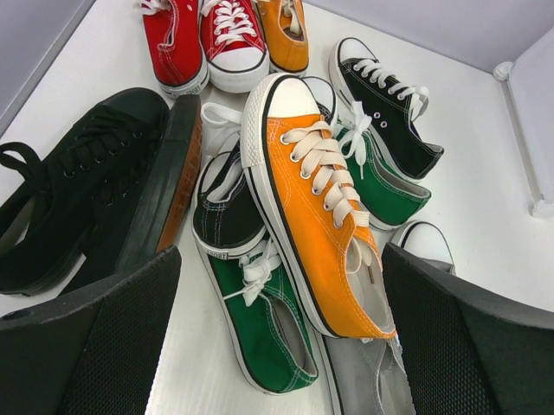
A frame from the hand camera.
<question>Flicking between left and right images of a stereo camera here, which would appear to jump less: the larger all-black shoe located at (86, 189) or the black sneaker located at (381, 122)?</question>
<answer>the black sneaker</answer>
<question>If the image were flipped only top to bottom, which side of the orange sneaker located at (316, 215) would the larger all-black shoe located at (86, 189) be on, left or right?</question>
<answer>left</answer>
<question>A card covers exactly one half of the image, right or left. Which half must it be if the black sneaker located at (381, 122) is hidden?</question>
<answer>right</answer>
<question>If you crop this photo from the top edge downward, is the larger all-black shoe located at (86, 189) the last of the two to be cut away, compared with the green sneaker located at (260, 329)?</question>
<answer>no</answer>
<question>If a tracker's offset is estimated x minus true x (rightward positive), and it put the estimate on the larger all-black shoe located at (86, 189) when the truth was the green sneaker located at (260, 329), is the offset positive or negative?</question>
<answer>negative</answer>
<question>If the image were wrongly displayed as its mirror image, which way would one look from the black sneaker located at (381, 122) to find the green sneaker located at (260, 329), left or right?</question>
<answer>right</answer>
